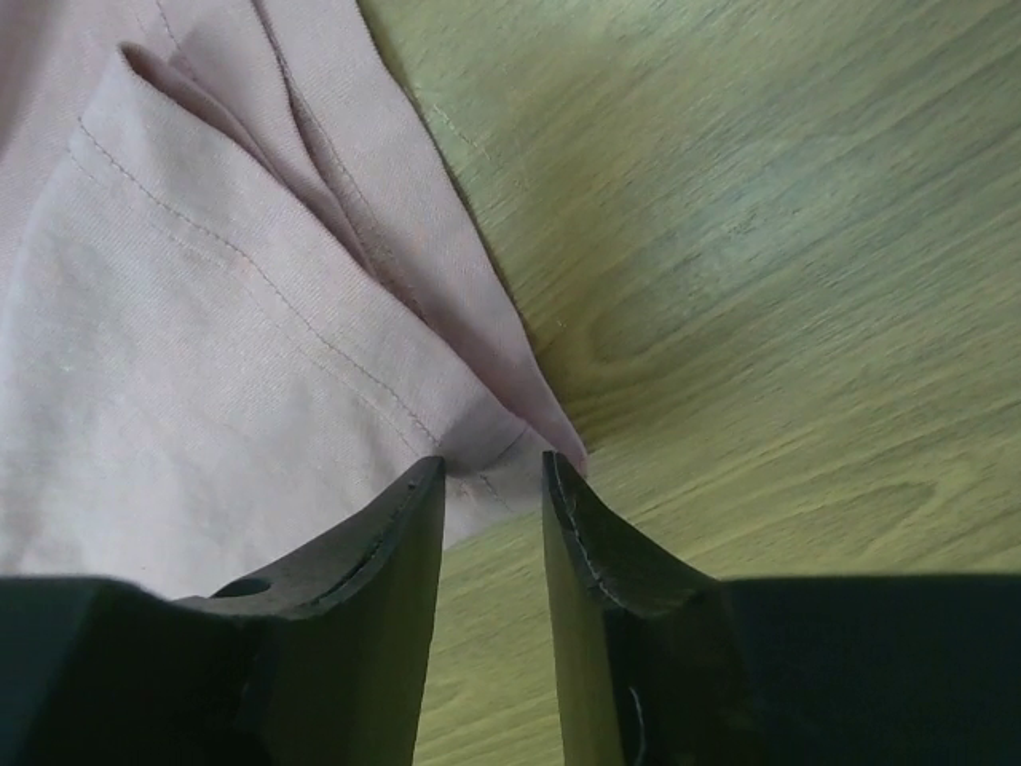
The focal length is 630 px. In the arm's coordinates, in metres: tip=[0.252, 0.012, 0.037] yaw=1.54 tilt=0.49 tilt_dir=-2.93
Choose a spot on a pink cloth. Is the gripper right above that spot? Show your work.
Pink cloth: pixel (260, 315)
Going straight down, the gripper lands at: (496, 452)
Gap right in the picture ≈ -0.056 m
Gap up in the picture ≈ 0.034 m
Picture right, in the arm's axes = (cos(yaw), sin(yaw)) = (cos(1.54), sin(1.54)) = (0.031, 1.000)
Picture up, in the arm's axes = (-sin(yaw), cos(yaw)) = (-1.000, 0.031)
Move = gap right × picture right + gap up × picture up = -0.056 × (0.031, 1.000) + 0.034 × (-1.000, 0.031) = (-0.036, -0.055) m
New position = tip + move = (0.252, 0.012) + (-0.036, -0.055) = (0.216, -0.043) m
Length of the move = √((-0.036)² + (-0.055)²) = 0.066 m
Lined up (within 0.02 m)? 0.066 ≥ 0.02, so no
